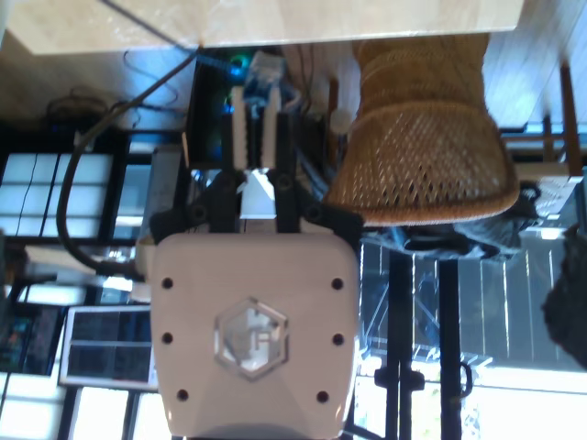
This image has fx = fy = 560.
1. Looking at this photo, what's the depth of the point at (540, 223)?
6.3 feet.
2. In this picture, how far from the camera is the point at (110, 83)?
7.6 feet.
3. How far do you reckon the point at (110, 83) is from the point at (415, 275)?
5.2 feet.
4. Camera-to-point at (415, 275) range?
8.6 feet.
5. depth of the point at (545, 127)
7.3 feet.
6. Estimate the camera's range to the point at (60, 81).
7.7 feet.
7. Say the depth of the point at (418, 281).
8.6 feet.
